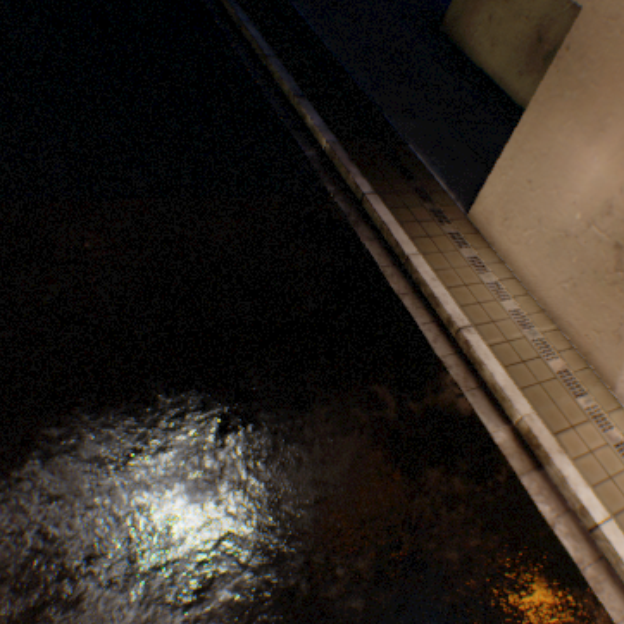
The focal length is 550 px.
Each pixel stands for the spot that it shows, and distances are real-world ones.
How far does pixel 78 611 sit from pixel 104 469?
1092 mm

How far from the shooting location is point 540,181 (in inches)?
291

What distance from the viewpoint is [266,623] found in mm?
4324

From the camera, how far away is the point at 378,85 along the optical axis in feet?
37.2

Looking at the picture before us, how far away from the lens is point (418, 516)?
5.21m

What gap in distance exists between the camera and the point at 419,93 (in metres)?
11.7

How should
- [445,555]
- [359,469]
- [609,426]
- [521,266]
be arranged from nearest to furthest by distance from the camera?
[445,555], [359,469], [609,426], [521,266]

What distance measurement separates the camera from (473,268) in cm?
786

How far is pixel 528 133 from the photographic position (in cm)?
749

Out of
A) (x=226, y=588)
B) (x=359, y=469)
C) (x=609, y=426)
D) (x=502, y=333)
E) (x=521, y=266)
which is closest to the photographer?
(x=226, y=588)

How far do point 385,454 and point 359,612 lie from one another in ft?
5.08

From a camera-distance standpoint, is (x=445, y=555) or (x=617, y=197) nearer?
(x=445, y=555)

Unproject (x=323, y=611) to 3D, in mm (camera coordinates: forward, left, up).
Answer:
(4462, -121, -2436)

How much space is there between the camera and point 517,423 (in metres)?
6.17

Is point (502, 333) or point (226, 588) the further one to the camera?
point (502, 333)

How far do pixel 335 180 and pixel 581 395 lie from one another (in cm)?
491

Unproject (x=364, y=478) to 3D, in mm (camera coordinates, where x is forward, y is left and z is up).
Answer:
(5364, -551, -1641)

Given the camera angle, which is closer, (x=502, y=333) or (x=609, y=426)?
(x=609, y=426)

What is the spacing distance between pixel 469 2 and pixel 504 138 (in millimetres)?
4948

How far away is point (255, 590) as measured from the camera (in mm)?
4472

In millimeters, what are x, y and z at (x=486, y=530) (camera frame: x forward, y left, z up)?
(5261, -1769, -2184)

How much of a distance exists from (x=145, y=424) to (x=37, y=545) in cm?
123

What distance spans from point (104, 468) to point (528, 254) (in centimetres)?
607
